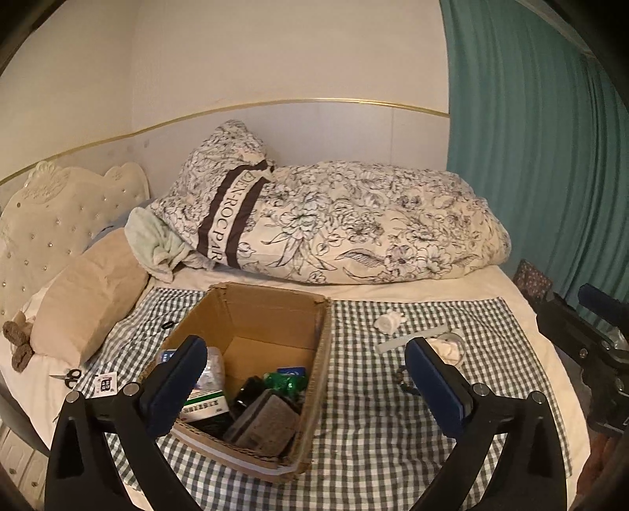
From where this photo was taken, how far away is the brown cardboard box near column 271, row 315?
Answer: It's 45.4 cm away.
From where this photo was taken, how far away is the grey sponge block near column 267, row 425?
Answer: It's 29.2 cm away.
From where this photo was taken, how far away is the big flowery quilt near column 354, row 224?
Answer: It's 65.9 cm away.
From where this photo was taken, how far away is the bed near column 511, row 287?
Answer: It's 59.5 cm away.
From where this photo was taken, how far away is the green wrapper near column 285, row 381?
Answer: It's 36.3 cm away.
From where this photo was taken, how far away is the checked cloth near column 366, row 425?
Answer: It's 33.6 cm away.
